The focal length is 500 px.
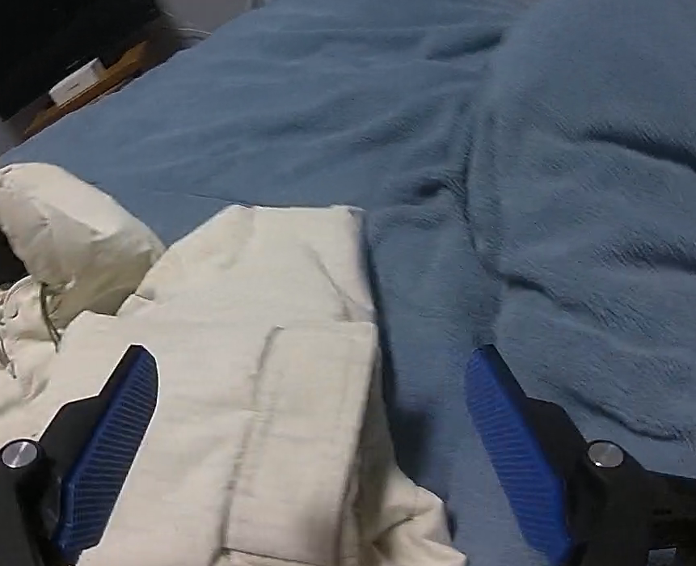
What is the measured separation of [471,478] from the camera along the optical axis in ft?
0.712

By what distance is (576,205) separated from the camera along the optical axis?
21.2 centimetres

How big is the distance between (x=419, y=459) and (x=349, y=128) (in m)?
0.289

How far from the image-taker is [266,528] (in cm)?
16.9

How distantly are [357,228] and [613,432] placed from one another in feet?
0.730

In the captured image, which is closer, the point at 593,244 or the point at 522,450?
the point at 522,450

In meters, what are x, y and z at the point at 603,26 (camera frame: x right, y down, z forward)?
(0.146, -0.138, 0.224)

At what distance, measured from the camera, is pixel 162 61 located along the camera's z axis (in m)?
1.443

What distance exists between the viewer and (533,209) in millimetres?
232

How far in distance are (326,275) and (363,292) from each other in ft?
0.083

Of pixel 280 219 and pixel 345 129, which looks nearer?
pixel 280 219

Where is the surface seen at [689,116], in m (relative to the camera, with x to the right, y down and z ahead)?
(0.167, -0.074, 0.189)

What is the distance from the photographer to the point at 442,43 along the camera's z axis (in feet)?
1.394

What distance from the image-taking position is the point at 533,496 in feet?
0.246

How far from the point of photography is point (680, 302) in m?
0.166

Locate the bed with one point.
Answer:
(680,316)

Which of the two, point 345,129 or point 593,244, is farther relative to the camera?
point 345,129

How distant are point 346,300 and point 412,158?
133 mm
